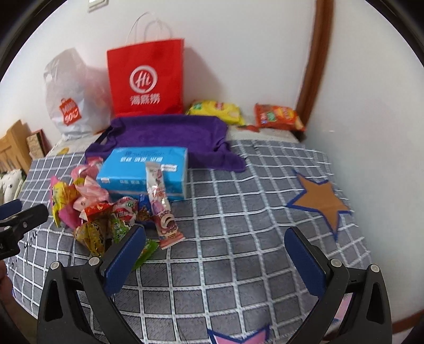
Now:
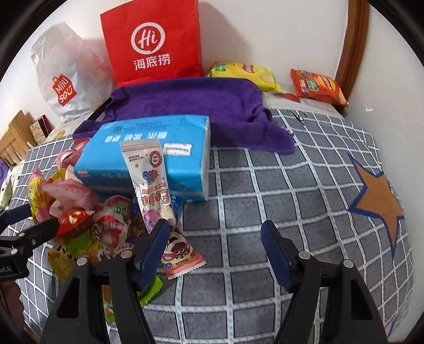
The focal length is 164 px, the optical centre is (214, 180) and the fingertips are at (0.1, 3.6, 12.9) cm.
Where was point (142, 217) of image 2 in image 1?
[149, 206]
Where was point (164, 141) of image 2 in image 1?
[160, 163]
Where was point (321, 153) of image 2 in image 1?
[268, 170]
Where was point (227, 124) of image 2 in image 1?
[199, 153]
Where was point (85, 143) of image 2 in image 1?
[97, 160]
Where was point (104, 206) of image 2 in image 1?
[118, 202]
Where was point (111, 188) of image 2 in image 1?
[123, 191]
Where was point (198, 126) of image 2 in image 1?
[180, 155]
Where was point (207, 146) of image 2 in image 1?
[186, 167]
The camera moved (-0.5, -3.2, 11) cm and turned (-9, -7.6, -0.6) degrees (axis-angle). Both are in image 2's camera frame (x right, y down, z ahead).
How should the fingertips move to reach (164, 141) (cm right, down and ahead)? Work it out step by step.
Same point in image 1: (160, 163)
Lens distortion: small
Without the rotation = (160, 163) rotated by (9, 7.6, 0.6) degrees = (182, 137)
Disparity in x = 182 - 164 = 18 px
Pixels from centre = 182 - 214 = -32 px
Depth = (focal length * move right - pixels from centre * move ahead) / disparity = (164 * (-0.5) - (-32) * 11) / 18 = (-82 - (-352)) / 18 = 270 / 18 = 15.0 cm
Right of the camera: about -4.9 cm
Down from the camera: about -3.8 cm
Offset = (right, down, depth) - fingertips = (-4.9, -3.8, 15.0) - (0.1, 3.6, 12.9) = (-5.0, -7.4, 2.1) cm
Would the fingertips close on that exact spot? no
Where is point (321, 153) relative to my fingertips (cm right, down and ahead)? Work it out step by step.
Same point in image 1: (268, 170)
Lens distortion: too large to triangulate
Depth by eye: about 21.9 cm
Right of the camera: about 17.1 cm
Down from the camera: about -4.3 cm
Offset = (right, down, depth) - fingertips = (17.1, -4.3, 21.9) - (0.1, 3.6, 12.9) = (17.0, -7.9, 9.0) cm
Would the fingertips close on that exact spot? no
